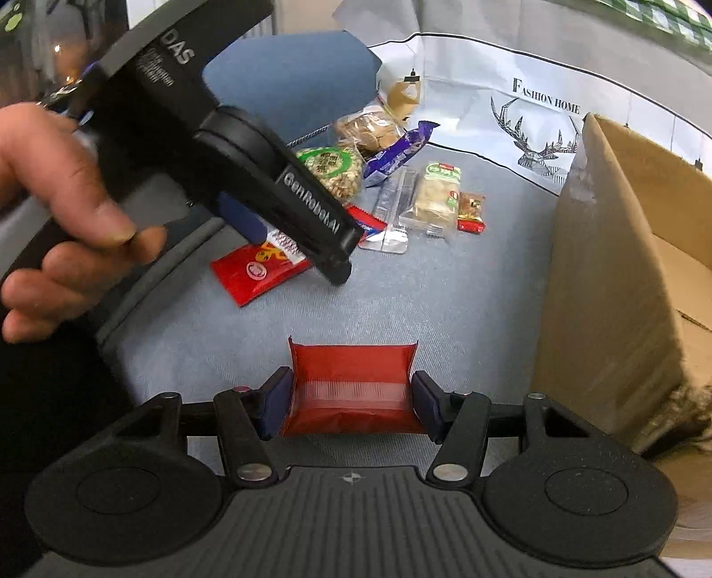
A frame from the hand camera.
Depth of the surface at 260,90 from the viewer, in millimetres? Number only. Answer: 286
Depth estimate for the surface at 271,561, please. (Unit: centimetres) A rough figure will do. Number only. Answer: 3
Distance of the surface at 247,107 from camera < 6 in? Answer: no
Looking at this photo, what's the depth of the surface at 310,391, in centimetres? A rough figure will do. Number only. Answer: 14
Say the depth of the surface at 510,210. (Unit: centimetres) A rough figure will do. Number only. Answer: 33
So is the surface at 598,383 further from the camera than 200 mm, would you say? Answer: no
